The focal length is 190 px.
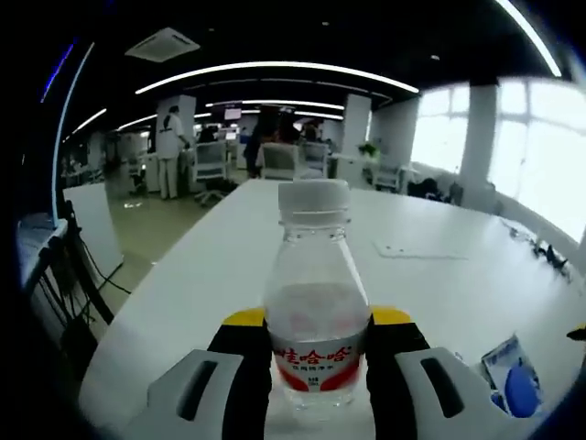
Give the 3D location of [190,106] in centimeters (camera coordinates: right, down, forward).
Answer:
(-304.8, -296.7, 347.0)

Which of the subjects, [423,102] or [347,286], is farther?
[423,102]

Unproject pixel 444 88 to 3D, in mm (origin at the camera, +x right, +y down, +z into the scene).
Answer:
(2519, -2620, 2363)

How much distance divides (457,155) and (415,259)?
3.17 metres

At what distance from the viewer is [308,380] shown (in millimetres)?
80

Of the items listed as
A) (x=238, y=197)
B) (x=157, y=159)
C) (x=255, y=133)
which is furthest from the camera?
(x=157, y=159)

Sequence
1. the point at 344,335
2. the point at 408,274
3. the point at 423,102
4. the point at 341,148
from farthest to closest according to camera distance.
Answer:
the point at 341,148
the point at 423,102
the point at 408,274
the point at 344,335

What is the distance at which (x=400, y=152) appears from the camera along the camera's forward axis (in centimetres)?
417.1

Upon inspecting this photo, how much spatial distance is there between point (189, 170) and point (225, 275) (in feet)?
10.61

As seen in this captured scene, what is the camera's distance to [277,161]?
6.854 feet

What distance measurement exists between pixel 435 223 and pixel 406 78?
424.6 centimetres

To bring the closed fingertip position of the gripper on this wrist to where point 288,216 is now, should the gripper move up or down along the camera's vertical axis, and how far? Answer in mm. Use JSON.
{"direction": "up", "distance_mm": 54}

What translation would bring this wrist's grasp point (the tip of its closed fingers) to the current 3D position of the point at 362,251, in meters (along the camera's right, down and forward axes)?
(0.109, 0.005, 0.284)

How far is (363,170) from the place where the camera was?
10.111 feet

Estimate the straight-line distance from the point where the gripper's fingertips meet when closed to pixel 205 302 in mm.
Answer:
193

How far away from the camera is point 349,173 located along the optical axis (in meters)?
3.01

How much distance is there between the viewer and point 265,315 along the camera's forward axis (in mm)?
87

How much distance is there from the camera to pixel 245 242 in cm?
39.1

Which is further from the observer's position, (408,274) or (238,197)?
(238,197)

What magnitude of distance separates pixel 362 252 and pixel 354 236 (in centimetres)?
7.1

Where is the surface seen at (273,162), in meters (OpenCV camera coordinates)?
(-0.447, -0.712, 2.096)

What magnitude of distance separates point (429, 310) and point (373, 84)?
5.36m

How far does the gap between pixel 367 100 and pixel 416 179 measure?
344.8 centimetres

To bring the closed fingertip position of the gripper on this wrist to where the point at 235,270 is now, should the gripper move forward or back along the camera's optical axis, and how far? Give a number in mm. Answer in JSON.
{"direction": "forward", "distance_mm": 182}

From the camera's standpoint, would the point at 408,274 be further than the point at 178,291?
Yes

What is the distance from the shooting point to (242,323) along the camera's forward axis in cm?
8.5

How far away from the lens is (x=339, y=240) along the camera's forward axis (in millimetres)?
86
